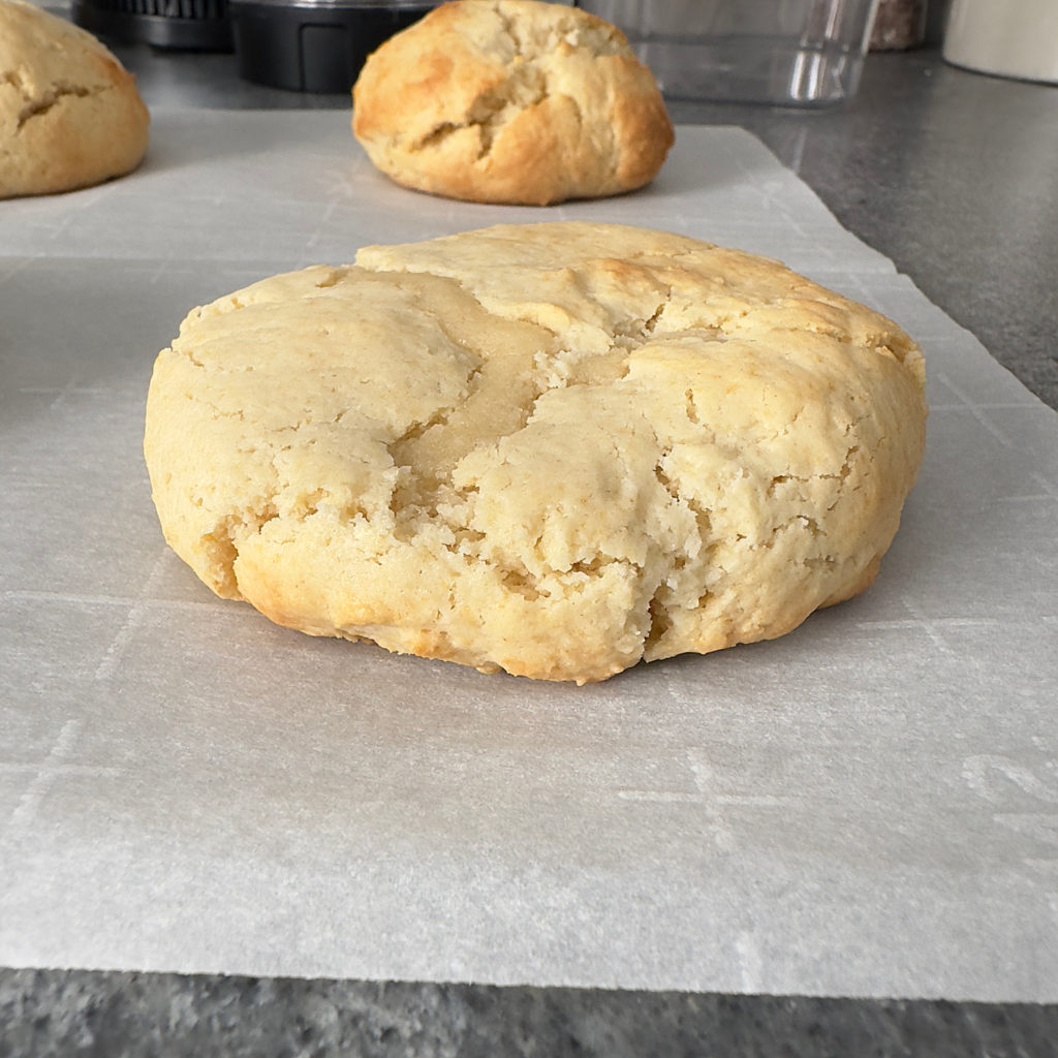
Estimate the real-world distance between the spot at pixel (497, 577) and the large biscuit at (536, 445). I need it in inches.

Looks like 0.6 inches.

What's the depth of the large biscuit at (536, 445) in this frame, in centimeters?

Its depth is about 18.9 centimeters.

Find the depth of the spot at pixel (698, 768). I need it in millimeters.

Approximately 177 millimeters.

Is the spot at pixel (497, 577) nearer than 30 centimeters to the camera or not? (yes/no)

Yes

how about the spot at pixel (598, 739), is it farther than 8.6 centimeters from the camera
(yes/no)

Yes

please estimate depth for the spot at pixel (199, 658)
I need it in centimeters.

Depth: 18.8 centimeters.

